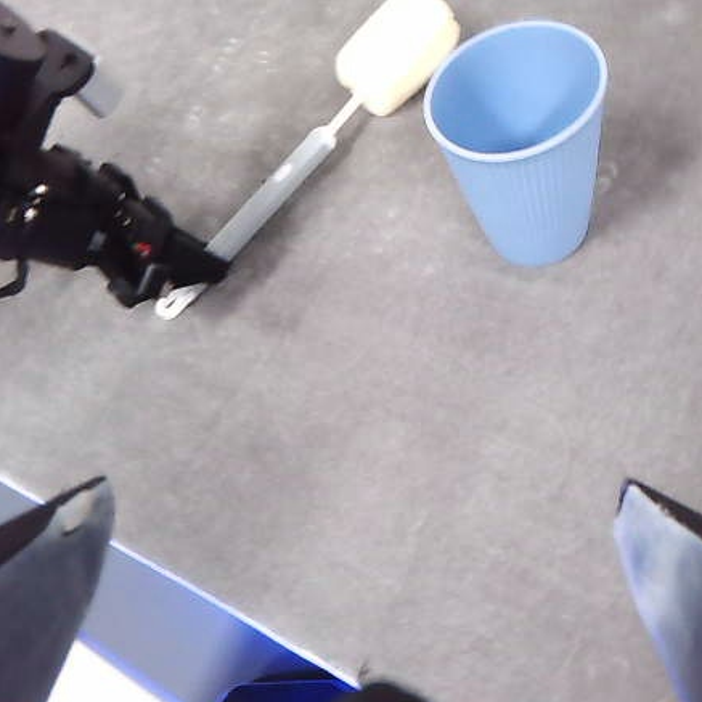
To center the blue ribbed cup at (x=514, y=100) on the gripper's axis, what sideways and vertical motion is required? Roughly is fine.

Shift 8 centimetres right and 6 centimetres up.

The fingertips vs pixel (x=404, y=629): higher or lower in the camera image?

The fingertips are higher in the camera image.

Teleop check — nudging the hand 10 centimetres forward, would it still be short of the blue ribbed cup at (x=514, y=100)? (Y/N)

Y

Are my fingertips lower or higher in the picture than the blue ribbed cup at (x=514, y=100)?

The fingertips are lower in the picture.

